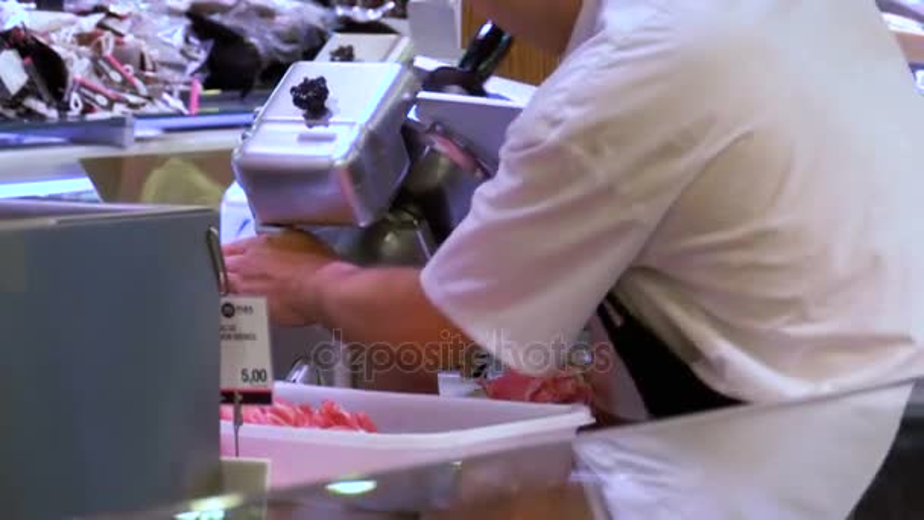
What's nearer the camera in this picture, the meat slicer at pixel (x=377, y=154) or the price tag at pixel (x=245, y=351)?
The price tag is nearer.
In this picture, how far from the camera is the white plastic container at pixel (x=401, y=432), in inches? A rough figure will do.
It's 74 in away.
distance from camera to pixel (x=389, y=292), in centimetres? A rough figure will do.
It's about 188 cm away.
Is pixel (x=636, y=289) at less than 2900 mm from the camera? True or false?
True.
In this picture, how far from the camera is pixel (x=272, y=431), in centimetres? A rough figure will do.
Pixel (x=272, y=431) sits about 175 cm away.
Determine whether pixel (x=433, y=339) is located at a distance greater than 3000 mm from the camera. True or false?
False.
